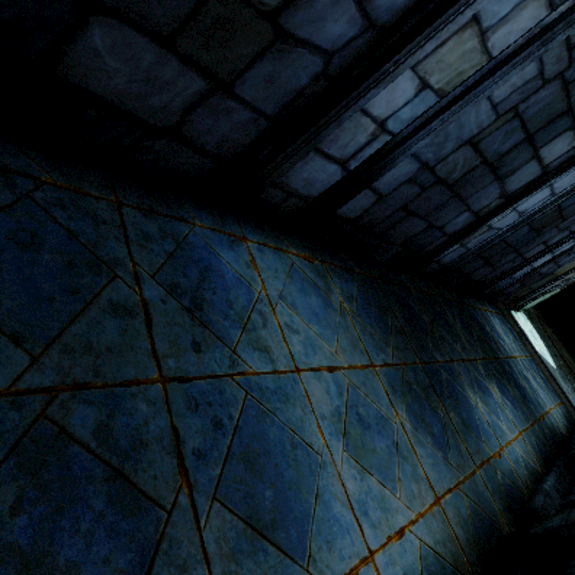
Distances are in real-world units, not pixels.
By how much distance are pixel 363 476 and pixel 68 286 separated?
2065 mm

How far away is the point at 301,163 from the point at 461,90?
53.4 inches

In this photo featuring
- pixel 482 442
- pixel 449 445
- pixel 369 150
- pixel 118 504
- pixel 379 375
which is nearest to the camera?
pixel 118 504

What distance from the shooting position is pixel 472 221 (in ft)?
19.3

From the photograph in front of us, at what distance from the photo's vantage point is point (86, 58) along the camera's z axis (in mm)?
2129

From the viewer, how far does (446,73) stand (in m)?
3.14

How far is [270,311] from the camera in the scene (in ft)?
10.6

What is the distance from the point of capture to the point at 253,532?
2167mm

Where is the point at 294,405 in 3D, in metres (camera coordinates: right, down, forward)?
(0.05, 0.68, 2.86)

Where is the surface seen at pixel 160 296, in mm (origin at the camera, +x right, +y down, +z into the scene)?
(-656, 34, 2475)

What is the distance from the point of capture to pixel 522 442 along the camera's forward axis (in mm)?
6150

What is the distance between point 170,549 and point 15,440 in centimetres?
68

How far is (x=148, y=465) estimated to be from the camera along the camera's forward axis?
6.38 feet

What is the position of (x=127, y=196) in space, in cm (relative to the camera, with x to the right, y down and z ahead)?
(-93, -54, 269)

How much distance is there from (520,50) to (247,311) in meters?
2.87

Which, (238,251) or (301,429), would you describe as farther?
(238,251)

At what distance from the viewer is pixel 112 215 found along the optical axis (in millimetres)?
2515

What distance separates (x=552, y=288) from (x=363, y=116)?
1149 cm

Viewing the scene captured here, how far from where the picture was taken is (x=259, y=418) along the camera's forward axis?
257 cm

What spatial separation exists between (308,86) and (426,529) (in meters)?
2.98

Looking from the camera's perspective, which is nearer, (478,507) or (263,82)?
(263,82)

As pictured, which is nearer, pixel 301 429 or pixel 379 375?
pixel 301 429

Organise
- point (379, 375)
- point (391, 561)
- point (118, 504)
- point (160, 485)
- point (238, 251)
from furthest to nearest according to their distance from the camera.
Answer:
1. point (379, 375)
2. point (238, 251)
3. point (391, 561)
4. point (160, 485)
5. point (118, 504)
